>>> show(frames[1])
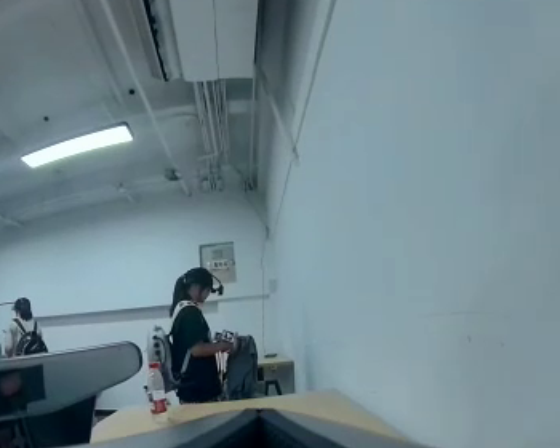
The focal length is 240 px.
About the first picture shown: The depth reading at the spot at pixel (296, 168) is 1.67 m.
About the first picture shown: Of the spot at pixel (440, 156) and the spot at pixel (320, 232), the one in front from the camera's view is the spot at pixel (440, 156).
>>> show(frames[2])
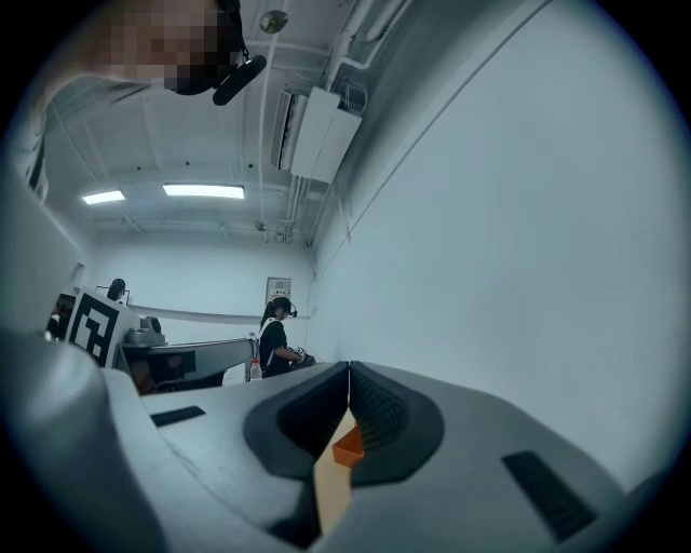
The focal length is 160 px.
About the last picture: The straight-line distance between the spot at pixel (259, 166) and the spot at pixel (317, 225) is 1.52 m.
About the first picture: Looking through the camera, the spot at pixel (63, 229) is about 3.20 m away.
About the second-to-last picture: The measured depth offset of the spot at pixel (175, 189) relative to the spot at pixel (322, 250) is 2.31 m.
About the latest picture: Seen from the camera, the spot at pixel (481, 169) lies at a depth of 0.49 m.
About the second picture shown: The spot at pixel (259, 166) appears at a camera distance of 1.63 m.
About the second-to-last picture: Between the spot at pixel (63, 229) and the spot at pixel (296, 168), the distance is 3.97 m.
